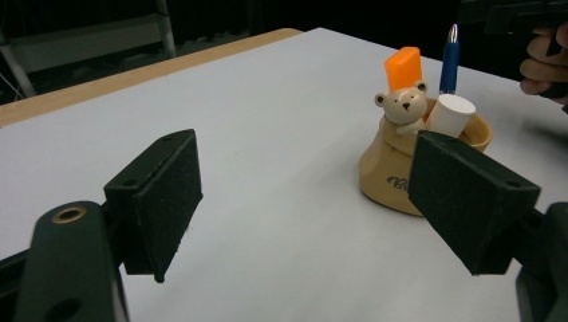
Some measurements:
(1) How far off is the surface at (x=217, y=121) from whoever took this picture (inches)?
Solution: Maybe 13.5 inches.
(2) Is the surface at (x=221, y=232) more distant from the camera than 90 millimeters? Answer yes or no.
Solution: yes
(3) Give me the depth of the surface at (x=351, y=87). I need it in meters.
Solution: The camera is 0.435 meters from the surface at (x=351, y=87).
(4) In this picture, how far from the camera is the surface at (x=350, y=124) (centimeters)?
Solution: Depth: 35.7 centimeters.
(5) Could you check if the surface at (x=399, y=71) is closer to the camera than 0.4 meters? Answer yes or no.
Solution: yes
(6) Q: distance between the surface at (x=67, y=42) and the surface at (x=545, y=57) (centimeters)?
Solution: Straight line: 179.8 centimeters.
